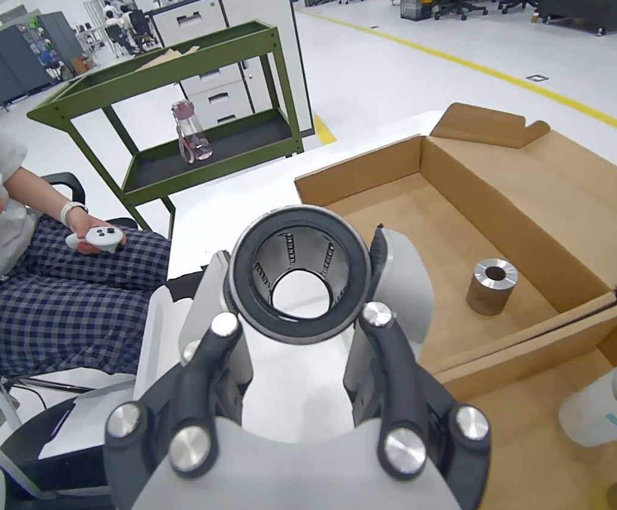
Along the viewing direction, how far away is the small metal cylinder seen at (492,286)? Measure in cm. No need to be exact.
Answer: Around 27 cm.
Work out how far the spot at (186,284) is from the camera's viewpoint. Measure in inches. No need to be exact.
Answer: Somewhere near 12 in.
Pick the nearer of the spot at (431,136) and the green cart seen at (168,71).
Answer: Going with the spot at (431,136).
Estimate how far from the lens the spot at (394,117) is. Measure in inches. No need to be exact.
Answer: About 75 in from the camera.
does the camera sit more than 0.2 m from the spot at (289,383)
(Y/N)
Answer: Y.
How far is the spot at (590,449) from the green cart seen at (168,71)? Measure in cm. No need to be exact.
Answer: Just about 106 cm.
